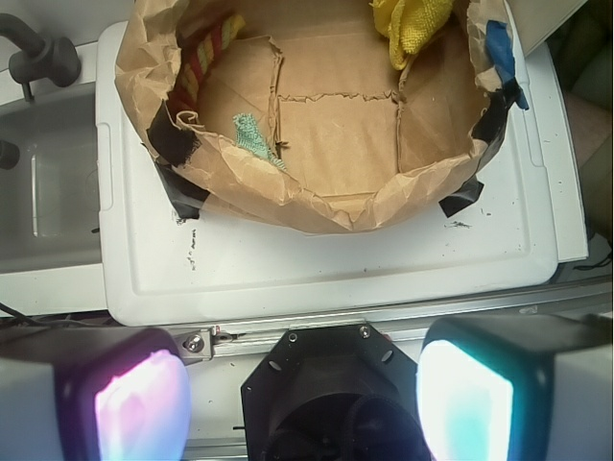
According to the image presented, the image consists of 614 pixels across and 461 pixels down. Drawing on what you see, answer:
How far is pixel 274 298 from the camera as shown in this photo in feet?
0.913

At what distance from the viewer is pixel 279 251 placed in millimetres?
281

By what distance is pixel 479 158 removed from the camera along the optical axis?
161 mm

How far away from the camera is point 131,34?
0.184m

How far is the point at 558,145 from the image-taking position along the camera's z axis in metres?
0.280

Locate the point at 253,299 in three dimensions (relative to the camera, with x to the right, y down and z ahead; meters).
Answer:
(-0.033, 0.056, 0.278)

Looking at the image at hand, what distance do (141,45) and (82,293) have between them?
233 millimetres

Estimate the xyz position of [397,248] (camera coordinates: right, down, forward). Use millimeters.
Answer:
(93, 12, 278)

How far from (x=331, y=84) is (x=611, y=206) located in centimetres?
29.3

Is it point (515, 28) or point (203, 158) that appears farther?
point (515, 28)

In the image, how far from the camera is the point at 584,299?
0.272 meters

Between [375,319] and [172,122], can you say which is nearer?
[172,122]

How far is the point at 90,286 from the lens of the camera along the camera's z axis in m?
0.296

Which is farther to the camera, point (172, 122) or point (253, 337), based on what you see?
point (253, 337)

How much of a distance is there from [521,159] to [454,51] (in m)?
0.117

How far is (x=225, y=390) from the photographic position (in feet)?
0.907

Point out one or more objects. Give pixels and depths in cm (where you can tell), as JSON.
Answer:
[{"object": "paper ring", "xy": [316, 197]}, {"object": "yellow cloth", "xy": [414, 23], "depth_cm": 22.9}, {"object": "light teal cloth", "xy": [256, 140], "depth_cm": 22.3}]

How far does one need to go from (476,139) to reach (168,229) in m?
0.246
